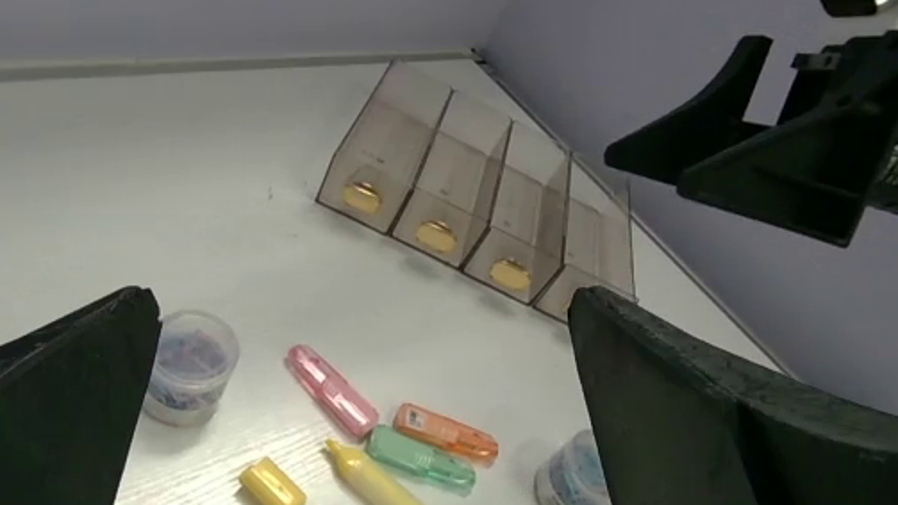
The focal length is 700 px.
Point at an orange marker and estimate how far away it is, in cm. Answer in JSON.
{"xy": [422, 423], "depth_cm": 52.4}
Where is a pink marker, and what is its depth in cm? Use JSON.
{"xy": [325, 384], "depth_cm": 52.2}
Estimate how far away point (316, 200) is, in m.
0.675
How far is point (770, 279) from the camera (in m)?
0.822
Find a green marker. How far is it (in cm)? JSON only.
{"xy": [416, 459], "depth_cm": 50.3}
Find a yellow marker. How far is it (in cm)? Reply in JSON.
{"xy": [381, 491], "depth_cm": 47.4}
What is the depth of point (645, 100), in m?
0.904
